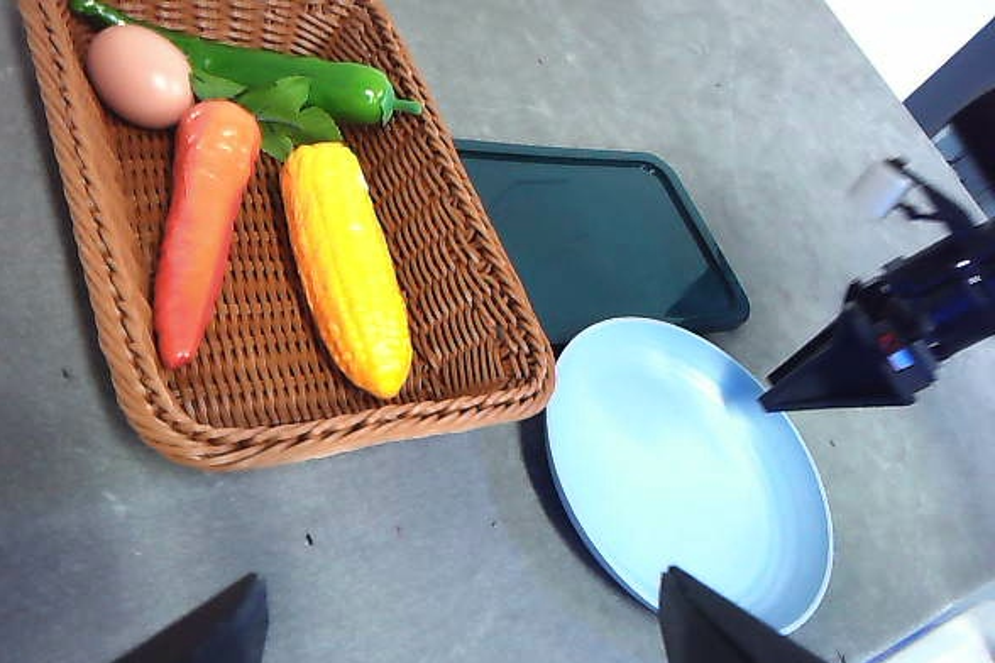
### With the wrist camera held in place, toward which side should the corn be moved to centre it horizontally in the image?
right

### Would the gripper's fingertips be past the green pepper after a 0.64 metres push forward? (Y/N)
Y

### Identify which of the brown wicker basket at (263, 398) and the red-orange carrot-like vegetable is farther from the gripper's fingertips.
the red-orange carrot-like vegetable

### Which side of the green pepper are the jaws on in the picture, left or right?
right

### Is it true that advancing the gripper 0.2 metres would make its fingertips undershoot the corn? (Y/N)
Y

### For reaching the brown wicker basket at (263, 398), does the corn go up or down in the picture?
down

